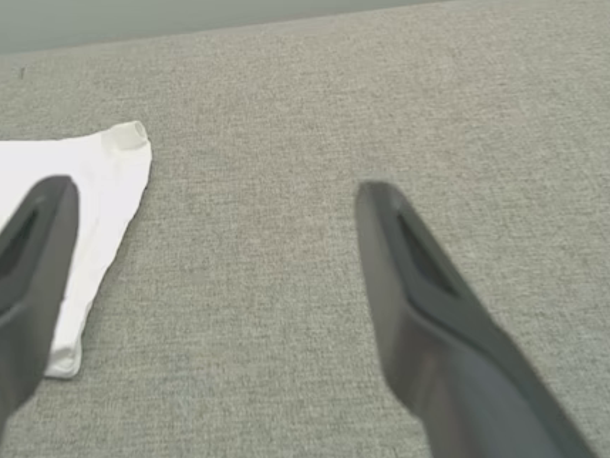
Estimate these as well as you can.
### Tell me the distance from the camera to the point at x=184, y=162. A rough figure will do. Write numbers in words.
Three hundred eighteen millimetres.

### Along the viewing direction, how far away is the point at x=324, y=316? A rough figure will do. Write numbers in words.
Two hundred fifty-seven millimetres.

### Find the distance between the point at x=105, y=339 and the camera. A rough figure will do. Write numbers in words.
Two hundred fifty-one millimetres.

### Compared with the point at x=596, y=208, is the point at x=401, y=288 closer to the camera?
Yep.

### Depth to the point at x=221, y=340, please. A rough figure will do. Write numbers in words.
Two hundred fifty millimetres.

